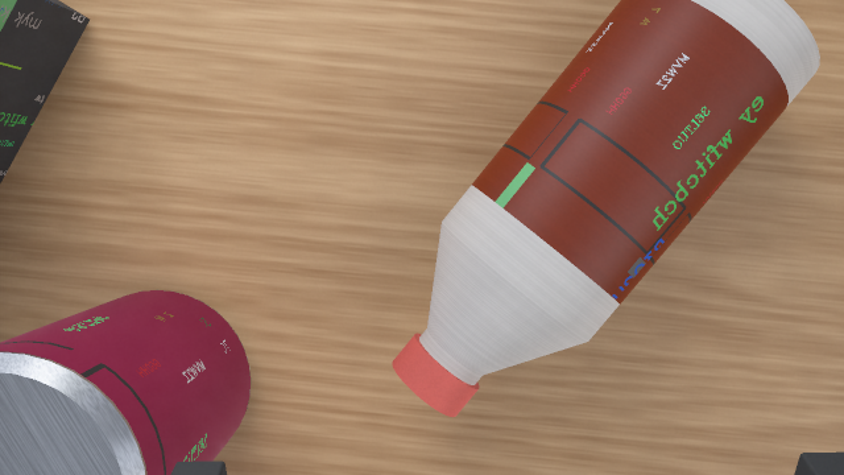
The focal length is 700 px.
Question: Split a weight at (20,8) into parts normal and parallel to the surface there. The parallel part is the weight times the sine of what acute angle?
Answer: about 90 deg

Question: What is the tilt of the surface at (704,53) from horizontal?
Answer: about 9 deg

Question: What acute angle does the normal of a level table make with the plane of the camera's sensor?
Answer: about 85 deg

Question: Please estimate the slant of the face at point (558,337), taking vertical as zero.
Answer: about 41 deg

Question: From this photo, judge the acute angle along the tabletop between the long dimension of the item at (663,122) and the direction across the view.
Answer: about 51 deg

